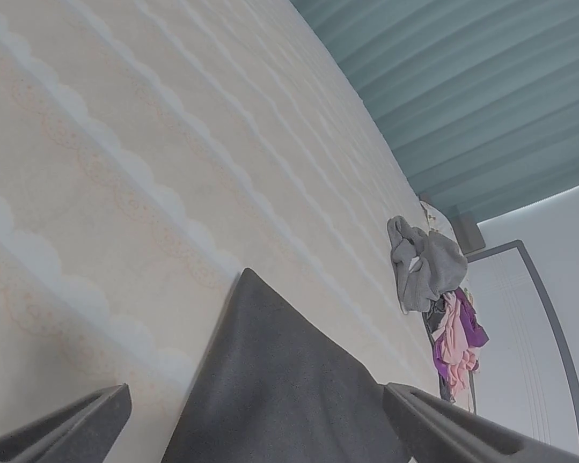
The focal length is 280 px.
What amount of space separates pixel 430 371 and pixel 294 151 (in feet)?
1.744

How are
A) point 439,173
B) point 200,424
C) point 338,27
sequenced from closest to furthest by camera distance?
point 200,424 < point 338,27 < point 439,173

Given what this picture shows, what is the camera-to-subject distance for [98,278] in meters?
0.110

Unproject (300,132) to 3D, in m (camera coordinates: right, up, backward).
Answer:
(0.016, 0.136, -0.375)

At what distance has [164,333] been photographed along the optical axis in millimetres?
127

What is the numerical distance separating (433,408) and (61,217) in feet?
0.536

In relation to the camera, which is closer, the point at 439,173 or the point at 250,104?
the point at 250,104

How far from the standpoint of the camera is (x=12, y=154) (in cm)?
9.1

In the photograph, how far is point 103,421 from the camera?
61mm

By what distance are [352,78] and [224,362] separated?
156.6cm

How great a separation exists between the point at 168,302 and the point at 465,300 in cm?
73.7

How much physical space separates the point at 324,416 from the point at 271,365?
0.068 meters

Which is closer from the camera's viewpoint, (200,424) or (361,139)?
(200,424)

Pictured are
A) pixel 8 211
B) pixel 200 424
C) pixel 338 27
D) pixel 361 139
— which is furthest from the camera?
pixel 338 27

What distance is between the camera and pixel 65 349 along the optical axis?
8.6 centimetres

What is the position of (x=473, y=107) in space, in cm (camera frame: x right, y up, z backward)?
(98.0, 66.7, -128.9)

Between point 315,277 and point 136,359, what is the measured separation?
182 millimetres

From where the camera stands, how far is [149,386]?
4.29 inches

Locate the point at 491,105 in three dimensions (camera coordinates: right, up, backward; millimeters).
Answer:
(1076, 674, -1252)

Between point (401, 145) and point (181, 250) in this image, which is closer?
point (181, 250)

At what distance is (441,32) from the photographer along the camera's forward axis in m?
1.124

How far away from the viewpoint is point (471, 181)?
5.063 feet

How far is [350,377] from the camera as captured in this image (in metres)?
0.221
